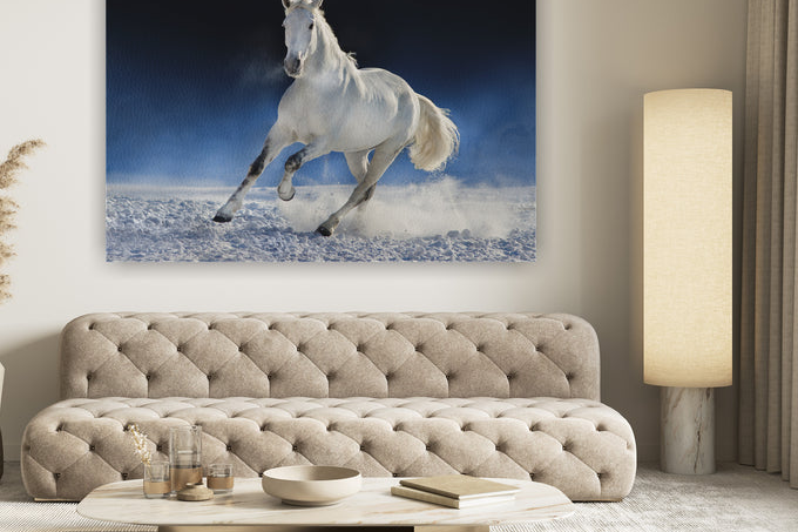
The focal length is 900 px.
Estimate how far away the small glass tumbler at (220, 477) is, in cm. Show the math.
Opposite edges: (220, 463), (220, 494)
True span ≈ 9.1 cm
Span in the image = 494 - 463 = 31 px
Distance = focal length × true span / span in the image = 900 × 9.1 / 31 = 264.2 cm
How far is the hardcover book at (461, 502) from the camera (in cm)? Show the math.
Opposite edges: (390, 492), (514, 498)
True span ≈ 34.8 cm
Span in the image = √((514 - 390)² + (498 - 492)²) = 124 px
Distance = focal length × true span / span in the image = 900 × 34.8 / 124 = 252.6 cm
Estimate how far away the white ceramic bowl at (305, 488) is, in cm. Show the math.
Opposite edges: (261, 485), (361, 485)
True span ≈ 27.8 cm
Span in the image = 361 - 261 = 100 px
Distance = focal length × true span / span in the image = 900 × 27.8 / 100 = 250.2 cm
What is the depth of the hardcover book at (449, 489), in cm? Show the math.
Opposite edges: (395, 488), (518, 488)
True span ≈ 35.1 cm
Span in the image = 518 - 395 = 123 px
Distance = focal length × true span / span in the image = 900 × 35.1 / 123 = 256.8 cm
